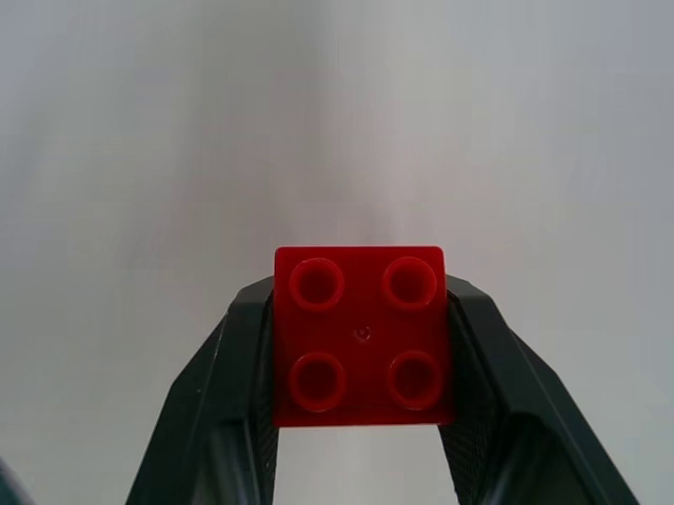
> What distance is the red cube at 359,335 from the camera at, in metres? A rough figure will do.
0.07m
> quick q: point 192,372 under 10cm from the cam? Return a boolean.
true
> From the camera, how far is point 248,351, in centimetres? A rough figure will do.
6cm
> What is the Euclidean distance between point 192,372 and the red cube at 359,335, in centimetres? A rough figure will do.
3cm
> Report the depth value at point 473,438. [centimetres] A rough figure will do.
6cm
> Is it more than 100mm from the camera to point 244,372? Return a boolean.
false
